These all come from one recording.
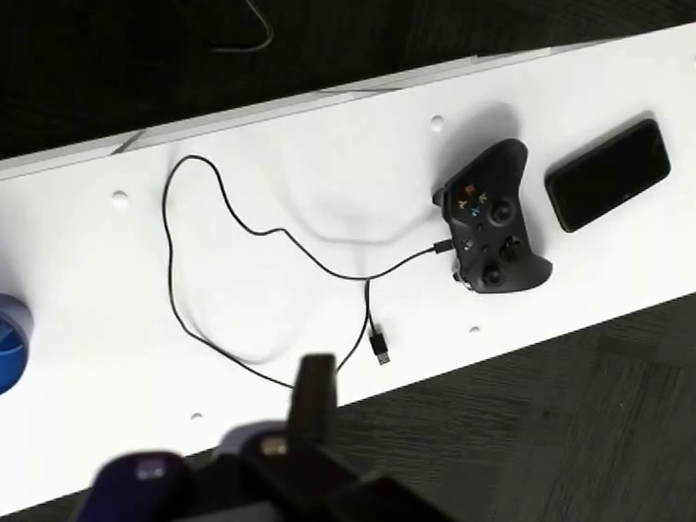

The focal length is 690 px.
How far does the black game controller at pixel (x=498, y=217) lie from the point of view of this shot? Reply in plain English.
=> The range from the camera to the black game controller at pixel (x=498, y=217) is 664mm.
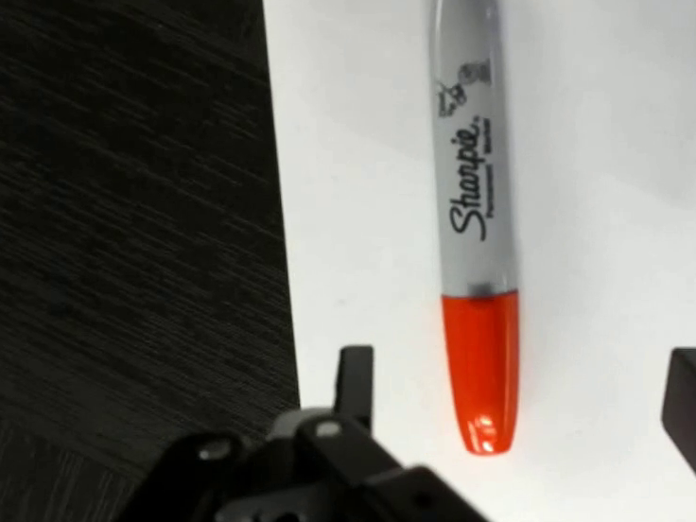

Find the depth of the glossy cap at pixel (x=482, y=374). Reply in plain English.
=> In this image, the depth of the glossy cap at pixel (x=482, y=374) is roughly 212mm.
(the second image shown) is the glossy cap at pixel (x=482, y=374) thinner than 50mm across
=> Yes
